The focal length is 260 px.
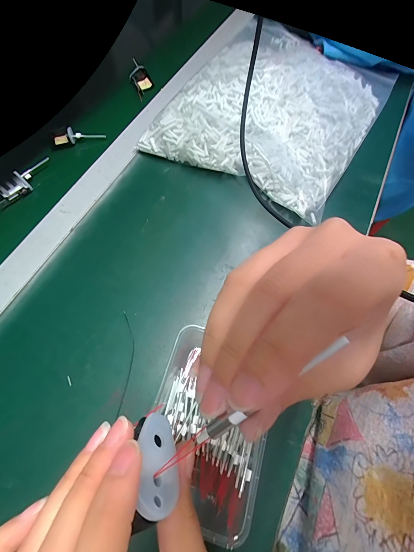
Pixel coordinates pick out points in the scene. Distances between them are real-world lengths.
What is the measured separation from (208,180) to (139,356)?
0.29 meters

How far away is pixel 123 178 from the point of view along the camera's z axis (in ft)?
1.37

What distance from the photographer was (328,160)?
411mm

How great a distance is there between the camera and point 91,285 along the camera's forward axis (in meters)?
0.35

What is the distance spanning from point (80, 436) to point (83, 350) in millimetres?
91

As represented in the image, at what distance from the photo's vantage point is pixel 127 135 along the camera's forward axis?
1.481 feet

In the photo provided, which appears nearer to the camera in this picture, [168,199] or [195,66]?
[168,199]

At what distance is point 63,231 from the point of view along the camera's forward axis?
0.38 meters

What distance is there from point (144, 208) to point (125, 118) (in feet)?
0.76

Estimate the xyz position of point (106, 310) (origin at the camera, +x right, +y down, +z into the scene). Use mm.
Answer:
(-130, 44, 336)

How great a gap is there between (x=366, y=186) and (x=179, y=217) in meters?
0.31

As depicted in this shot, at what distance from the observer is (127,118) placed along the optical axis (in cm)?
50.1

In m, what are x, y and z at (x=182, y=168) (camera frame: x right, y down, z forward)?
(-0.041, -0.181, 0.440)

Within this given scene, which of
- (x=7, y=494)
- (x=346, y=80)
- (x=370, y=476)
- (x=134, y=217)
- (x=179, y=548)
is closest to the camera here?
(x=179, y=548)

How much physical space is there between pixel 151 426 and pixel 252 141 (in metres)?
0.44

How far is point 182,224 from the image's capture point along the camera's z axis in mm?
397

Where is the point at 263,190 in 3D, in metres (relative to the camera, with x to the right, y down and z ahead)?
(0.090, -0.137, 0.416)

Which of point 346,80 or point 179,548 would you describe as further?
point 346,80

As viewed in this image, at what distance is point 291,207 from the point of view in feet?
1.31

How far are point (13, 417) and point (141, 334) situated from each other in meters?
0.16

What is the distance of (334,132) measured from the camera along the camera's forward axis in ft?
1.41

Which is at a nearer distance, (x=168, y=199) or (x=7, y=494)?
(x=7, y=494)

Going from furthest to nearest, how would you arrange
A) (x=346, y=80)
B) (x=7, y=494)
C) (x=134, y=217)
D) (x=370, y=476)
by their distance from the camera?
(x=346, y=80) > (x=134, y=217) > (x=7, y=494) > (x=370, y=476)
